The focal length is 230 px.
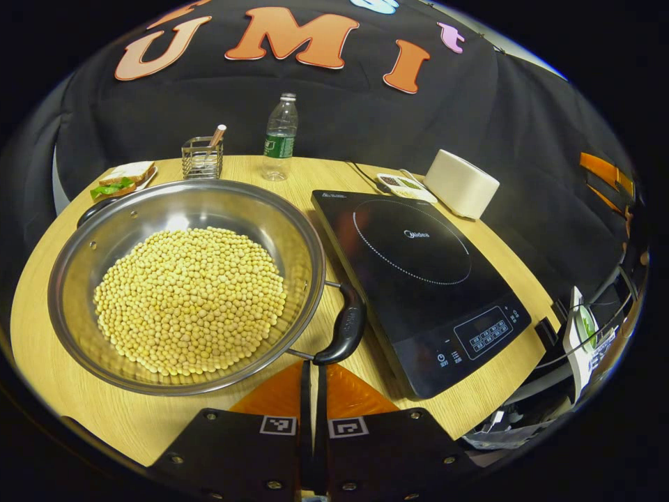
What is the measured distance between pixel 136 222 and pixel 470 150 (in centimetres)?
127.0

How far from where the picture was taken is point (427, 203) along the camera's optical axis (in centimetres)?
43.9

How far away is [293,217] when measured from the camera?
0.240 meters

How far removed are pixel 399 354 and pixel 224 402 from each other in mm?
160

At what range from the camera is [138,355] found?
11.4cm

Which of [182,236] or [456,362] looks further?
[182,236]

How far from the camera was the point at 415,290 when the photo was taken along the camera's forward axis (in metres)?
0.232

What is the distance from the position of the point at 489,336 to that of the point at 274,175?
50.6 cm

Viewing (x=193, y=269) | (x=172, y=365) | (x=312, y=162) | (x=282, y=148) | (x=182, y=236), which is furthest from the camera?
(x=312, y=162)

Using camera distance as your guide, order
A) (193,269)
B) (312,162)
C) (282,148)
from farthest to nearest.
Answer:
(312,162), (282,148), (193,269)

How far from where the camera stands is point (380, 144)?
752mm

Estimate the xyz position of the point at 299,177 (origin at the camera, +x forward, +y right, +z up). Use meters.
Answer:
(0.507, -0.082, 0.202)

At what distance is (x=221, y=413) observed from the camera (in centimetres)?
6.1

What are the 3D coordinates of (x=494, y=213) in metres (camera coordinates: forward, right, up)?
(0.892, 0.809, 0.213)

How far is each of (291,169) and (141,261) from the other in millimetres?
456

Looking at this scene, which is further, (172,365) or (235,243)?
(235,243)

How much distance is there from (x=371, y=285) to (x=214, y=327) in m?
0.158

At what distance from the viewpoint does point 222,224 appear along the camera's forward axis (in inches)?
10.51

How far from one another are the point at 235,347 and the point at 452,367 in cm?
20.2

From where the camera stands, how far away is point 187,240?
0.767 ft

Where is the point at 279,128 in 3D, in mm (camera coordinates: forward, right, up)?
(381, -104, 284)

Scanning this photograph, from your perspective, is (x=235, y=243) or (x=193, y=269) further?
(x=235, y=243)

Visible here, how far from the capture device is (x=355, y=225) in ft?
0.972
